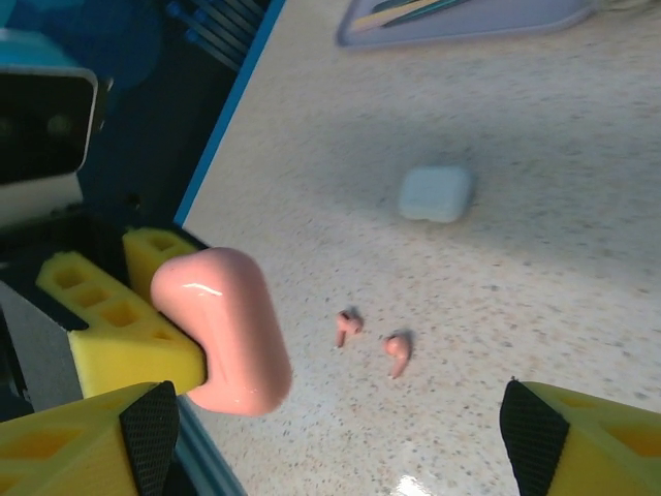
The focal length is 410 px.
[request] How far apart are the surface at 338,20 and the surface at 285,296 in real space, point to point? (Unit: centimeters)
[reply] about 37.1 centimeters
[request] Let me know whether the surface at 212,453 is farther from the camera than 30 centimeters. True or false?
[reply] true
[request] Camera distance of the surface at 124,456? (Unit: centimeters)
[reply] about 7.2 centimeters
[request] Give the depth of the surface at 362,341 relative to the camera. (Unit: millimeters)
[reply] about 334 millimeters
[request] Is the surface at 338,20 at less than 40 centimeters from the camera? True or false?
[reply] false
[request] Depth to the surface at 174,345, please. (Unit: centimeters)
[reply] about 12.6 centimeters
